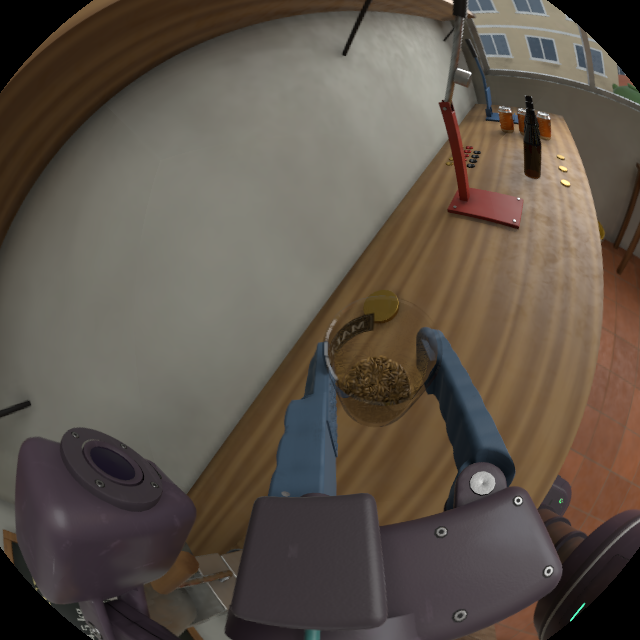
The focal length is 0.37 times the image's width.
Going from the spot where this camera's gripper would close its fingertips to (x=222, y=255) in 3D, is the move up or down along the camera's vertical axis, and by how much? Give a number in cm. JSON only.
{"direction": "up", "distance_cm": 14.0}

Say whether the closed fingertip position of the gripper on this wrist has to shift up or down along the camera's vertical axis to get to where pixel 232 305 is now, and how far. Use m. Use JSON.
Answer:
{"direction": "up", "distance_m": 0.060}

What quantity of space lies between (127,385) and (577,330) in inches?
32.02

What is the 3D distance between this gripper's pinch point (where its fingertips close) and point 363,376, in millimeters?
37

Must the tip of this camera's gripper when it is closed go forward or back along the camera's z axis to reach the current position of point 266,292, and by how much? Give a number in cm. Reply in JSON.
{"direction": "forward", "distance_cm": 24.8}

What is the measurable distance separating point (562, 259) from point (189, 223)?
28.51 inches

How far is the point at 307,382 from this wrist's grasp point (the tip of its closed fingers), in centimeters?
4.5

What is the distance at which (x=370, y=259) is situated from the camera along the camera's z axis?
571 millimetres

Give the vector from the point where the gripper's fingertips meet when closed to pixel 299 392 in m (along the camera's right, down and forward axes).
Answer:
(-0.054, 0.120, 0.281)

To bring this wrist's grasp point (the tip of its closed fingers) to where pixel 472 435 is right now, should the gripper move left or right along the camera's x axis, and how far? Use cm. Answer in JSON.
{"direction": "right", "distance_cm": 5.6}

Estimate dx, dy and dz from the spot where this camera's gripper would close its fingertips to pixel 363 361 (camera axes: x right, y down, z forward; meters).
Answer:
(0.030, 0.006, 0.019)

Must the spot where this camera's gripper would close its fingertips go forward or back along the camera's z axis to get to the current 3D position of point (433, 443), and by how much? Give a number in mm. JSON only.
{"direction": "forward", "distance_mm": 111}

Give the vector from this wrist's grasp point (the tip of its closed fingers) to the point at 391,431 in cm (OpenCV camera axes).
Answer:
(10.9, 15.5, 15.5)

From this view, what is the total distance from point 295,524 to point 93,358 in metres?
0.414

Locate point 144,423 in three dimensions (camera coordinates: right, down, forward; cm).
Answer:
(-34.7, 20.4, 34.5)

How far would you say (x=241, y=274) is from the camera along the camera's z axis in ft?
1.304

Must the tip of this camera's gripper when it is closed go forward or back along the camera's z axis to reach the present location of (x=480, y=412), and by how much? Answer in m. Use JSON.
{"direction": "back", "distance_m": 0.111}

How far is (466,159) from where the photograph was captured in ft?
1.927

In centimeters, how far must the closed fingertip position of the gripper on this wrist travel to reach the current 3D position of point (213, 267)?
27.1

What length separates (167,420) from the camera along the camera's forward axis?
1.253 ft
